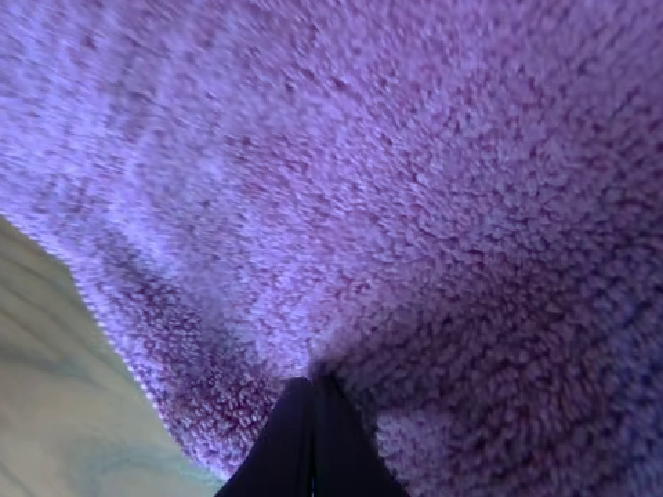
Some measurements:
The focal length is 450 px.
Let me know the depth of the cloth at (x=423, y=207). Measure in millimetres. Tell me briefly.
Looks like 80 mm.
Between the spot at (x=195, y=377) and the spot at (x=625, y=89), what's closest to the camera? Answer in a sentence.
I'd say the spot at (x=625, y=89).
I'd like to know the distance between the cloth at (x=423, y=207) and the spot at (x=376, y=268). Measure in millimetres. Tell me briefly.
Estimated: 15 mm.
Which sits further from the lens, the spot at (x=578, y=304) or the spot at (x=87, y=105)? Answer in a sentence.
The spot at (x=87, y=105) is further away.
Distance from camera to the spot at (x=127, y=374): does it exceed 200 mm? Reply YES or NO.
NO
Please compute the straight-line distance between the spot at (x=127, y=374) and the spot at (x=195, y=377). Measure in millimetres. Tell me briefly.
~32 mm
